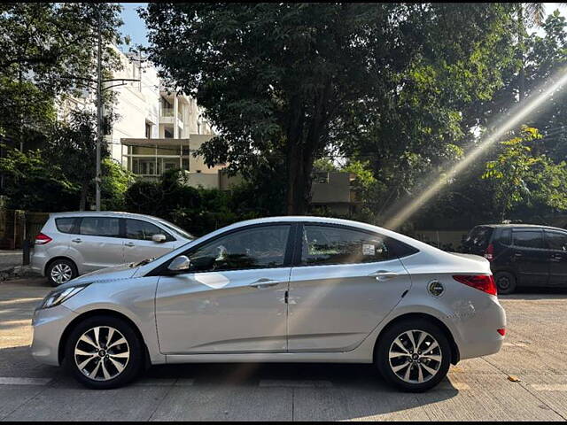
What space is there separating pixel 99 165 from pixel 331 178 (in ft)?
41.6

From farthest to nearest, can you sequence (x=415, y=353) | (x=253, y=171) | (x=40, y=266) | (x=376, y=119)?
(x=253, y=171), (x=376, y=119), (x=40, y=266), (x=415, y=353)

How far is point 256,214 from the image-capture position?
1936 cm

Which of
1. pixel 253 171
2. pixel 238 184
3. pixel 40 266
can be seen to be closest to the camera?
pixel 40 266

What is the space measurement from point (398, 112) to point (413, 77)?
3.76 feet

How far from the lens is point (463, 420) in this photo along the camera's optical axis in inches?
143

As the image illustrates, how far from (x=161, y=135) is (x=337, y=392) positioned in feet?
178

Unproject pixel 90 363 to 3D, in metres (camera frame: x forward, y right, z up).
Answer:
(4.23, -1.78, -1.40)

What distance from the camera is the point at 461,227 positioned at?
2216 centimetres

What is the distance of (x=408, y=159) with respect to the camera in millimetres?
16312

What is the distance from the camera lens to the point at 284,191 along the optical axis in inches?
760

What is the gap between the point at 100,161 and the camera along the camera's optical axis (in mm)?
18000

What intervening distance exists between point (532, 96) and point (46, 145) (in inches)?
960

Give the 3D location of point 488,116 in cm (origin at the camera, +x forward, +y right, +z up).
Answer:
(2462, 1103, 517)

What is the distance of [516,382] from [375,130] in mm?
11992

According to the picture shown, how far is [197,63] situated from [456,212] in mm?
14473

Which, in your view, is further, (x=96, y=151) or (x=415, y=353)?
(x=96, y=151)

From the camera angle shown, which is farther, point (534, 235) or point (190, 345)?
point (534, 235)

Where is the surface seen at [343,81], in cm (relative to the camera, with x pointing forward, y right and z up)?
(1294, 169, 369)

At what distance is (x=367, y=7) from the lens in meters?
10.6

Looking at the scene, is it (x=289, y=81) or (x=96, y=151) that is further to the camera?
(x=96, y=151)

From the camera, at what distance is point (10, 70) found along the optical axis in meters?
19.7

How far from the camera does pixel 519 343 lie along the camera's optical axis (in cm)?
602
